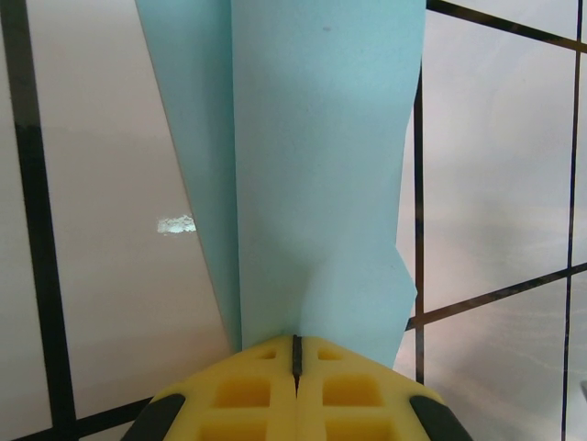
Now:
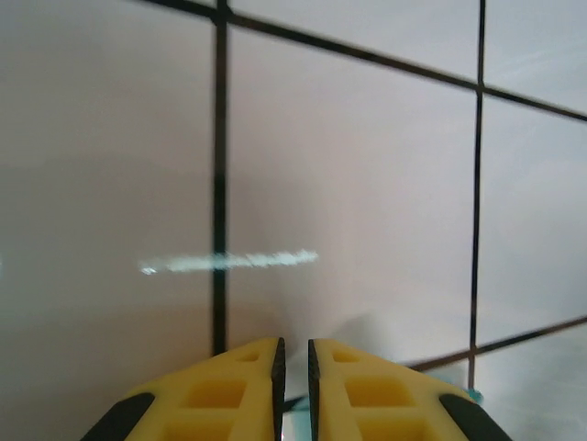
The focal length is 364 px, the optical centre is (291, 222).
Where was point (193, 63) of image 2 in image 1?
out of view
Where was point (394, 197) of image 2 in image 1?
out of view
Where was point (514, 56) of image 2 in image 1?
out of view
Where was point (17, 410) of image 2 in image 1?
out of view
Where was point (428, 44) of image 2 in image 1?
out of view
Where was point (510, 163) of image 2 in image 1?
out of view
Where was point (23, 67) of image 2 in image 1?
out of view
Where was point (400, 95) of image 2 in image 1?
out of view
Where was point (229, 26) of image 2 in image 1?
out of view
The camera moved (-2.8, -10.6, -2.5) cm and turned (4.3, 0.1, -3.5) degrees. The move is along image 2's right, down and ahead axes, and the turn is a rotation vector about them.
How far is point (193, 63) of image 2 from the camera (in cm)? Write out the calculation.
Same point in image 1: out of view, so can't triangulate
Depth ≈ 8.4 cm
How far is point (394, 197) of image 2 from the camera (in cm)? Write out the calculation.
Same point in image 1: out of view, so can't triangulate
Depth ≈ 11.6 cm
